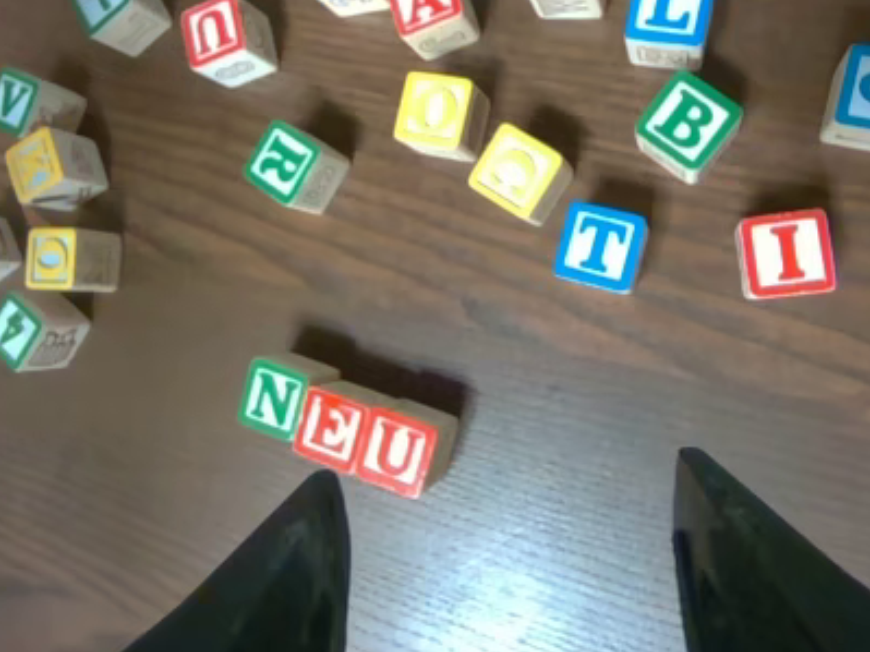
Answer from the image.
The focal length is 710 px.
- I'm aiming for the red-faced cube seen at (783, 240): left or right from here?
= right
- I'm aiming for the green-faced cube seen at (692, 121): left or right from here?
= right
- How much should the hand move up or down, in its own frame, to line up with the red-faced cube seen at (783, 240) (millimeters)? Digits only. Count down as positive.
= 28
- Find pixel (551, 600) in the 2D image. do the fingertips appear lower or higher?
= higher
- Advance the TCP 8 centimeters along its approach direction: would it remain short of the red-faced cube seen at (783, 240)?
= yes
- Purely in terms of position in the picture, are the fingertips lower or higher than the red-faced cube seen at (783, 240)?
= lower
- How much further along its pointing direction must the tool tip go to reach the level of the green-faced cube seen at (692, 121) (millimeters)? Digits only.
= 193
